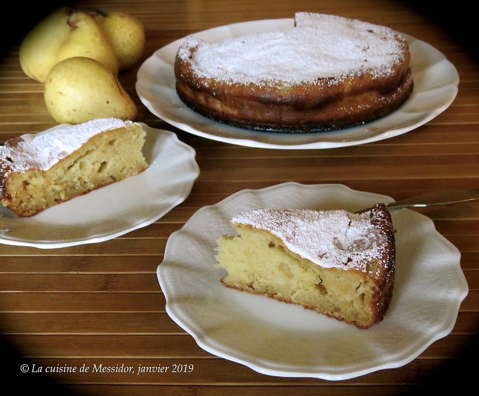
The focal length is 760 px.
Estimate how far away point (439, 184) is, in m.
0.623
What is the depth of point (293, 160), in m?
0.657
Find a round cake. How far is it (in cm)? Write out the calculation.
Position in the image: (297, 75)
Endpoints: (176, 83), (408, 69)
Apparent size = √((408 - 176)² + (83 - 69)²) = 232 px
Real size ≈ 20.5 cm
Depth = focal length · real size / apparent size = 760 · 20.5 / 232 = 67.2 cm
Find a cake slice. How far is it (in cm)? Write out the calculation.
Position in the image: (315, 259)
Endpoints: (218, 245), (392, 272)
Apparent size = √((392 - 218)² + (272 - 245)²) = 176 px
Real size ≈ 11.9 cm
Depth = focal length · real size / apparent size = 760 · 11.9 / 176 = 51.4 cm
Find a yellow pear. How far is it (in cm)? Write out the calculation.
Position in the image: (86, 92)
Endpoints: (45, 81), (135, 107)
Apparent size = √((135 - 45)² + (107 - 81)²) = 94 px
Real size ≈ 8.3 cm
Depth = focal length · real size / apparent size = 760 · 8.3 / 94 = 67.1 cm
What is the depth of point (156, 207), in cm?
57.6
